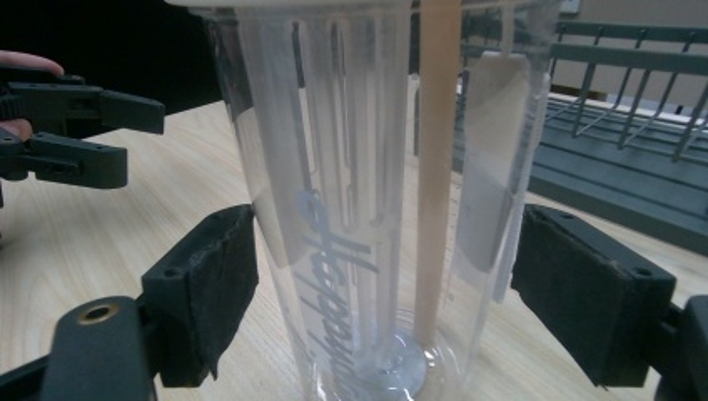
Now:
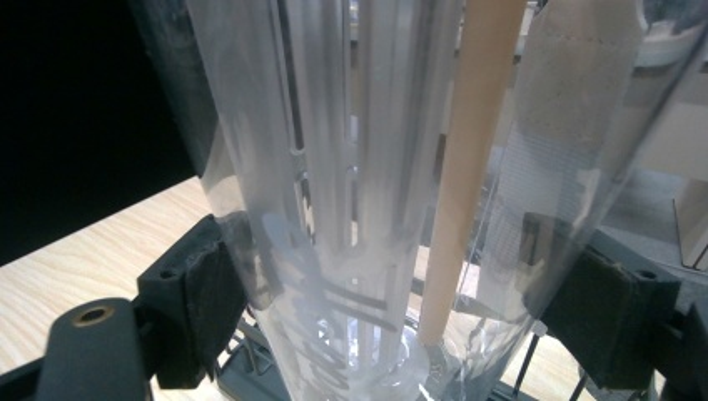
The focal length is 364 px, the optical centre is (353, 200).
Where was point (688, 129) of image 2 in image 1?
out of view
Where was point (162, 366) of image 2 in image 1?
on the gripper
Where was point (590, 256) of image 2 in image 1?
on the gripper
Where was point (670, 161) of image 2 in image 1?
out of view
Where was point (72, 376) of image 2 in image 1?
on the gripper
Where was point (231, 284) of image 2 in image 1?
on the gripper
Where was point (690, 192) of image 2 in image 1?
out of view
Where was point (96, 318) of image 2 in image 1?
on the gripper
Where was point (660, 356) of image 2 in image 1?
on the gripper
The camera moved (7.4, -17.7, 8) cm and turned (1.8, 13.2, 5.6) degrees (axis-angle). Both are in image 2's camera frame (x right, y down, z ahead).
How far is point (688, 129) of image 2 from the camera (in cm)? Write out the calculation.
Same point in image 1: out of view, so can't triangulate
Depth ≈ 117.3 cm
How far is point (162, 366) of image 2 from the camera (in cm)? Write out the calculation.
Same point in image 1: it moves with the camera, so can't triangulate
Depth ≈ 6.8 cm
